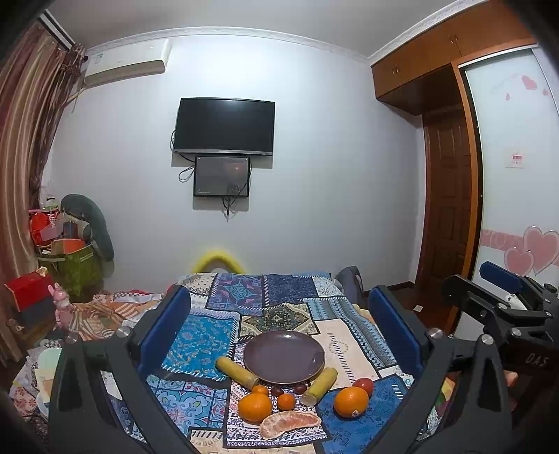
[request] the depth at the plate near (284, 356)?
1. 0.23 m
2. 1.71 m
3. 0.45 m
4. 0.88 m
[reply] 3
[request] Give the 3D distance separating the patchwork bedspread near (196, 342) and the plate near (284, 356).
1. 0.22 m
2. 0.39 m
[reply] 1
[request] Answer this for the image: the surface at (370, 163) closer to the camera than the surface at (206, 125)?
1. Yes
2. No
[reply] 2
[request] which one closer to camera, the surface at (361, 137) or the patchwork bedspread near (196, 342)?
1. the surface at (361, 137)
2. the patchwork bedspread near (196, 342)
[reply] 2
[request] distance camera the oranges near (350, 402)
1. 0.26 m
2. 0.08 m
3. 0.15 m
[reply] 1
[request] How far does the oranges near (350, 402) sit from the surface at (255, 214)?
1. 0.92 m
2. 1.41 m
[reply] 2
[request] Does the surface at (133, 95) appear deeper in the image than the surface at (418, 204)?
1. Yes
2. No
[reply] 2
